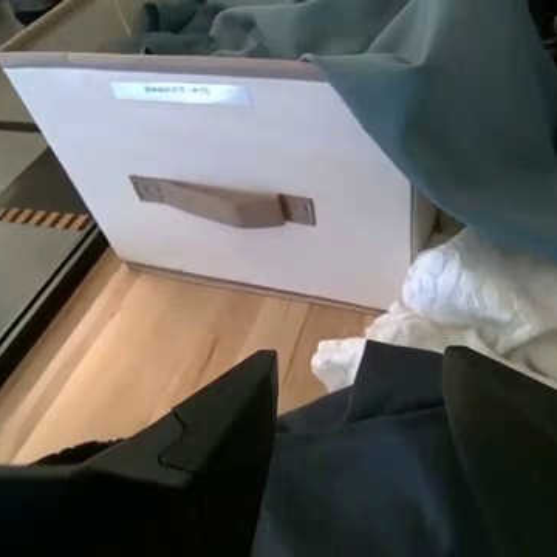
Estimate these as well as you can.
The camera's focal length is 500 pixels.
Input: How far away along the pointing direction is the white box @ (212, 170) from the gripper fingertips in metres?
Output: The along-axis distance from the fingertips to the white box @ (212, 170) works out to 0.235m.
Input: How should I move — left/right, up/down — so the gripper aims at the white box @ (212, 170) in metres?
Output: The in-plane displacement between the gripper axis and the white box @ (212, 170) amounts to 0.074m to the left and 0.013m up.
